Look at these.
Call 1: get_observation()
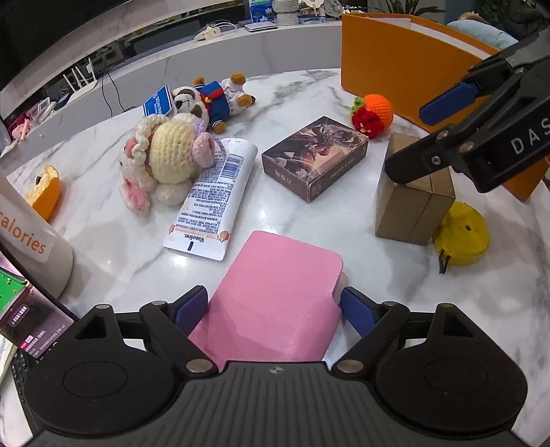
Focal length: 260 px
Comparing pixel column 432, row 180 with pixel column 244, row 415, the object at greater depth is pixel column 432, row 180.
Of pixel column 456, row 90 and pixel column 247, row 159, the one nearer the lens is pixel column 456, row 90.
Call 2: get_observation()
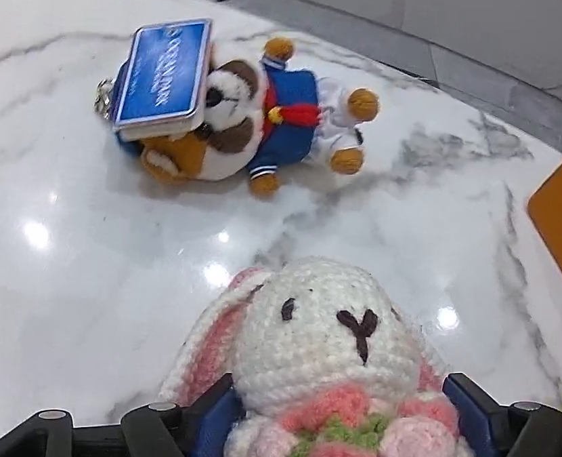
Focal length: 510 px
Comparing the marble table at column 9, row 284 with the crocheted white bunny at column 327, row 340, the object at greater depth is the marble table.
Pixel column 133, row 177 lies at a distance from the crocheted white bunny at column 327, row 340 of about 16.5 centimetres.
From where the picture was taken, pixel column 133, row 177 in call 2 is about 24.7 centimetres away.
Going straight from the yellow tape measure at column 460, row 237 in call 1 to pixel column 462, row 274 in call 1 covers 2.9 centimetres.
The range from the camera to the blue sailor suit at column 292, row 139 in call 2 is 24.7 centimetres.
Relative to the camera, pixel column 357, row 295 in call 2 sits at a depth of 12.9 centimetres.
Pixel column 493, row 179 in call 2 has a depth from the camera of 32.8 centimetres.
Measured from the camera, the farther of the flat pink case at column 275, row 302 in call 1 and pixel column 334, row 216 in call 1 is pixel column 334, row 216 in call 1.
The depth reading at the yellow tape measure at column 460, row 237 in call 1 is 15.4 centimetres.
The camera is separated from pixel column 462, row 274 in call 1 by 15.6 centimetres.
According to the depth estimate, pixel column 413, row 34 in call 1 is 18.0 centimetres from the camera.
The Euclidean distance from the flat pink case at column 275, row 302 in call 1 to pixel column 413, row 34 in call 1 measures 28.8 centimetres.
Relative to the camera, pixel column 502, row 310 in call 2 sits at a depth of 25.9 centimetres.
